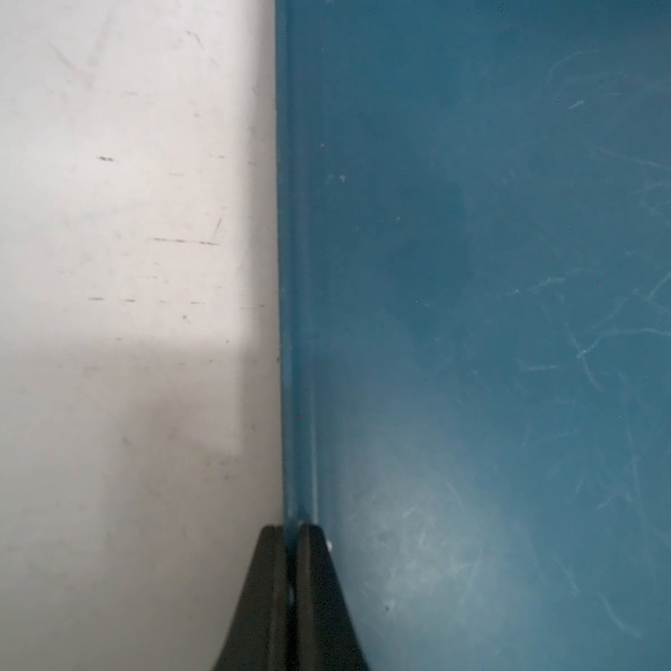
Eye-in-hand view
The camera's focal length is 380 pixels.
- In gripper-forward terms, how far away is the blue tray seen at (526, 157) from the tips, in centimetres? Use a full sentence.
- The gripper's remaining advance to be level with the blue tray seen at (526, 157) is 6 centimetres.
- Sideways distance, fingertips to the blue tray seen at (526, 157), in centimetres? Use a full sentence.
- To be in line with the blue tray seen at (526, 157), the fingertips should slide 7 centimetres to the right.
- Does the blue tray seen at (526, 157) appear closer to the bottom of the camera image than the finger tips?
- No.
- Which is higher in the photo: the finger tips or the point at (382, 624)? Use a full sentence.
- In the photo, the finger tips appear higher than the point at (382, 624).
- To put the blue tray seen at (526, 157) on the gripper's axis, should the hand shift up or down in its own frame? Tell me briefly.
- It's up.
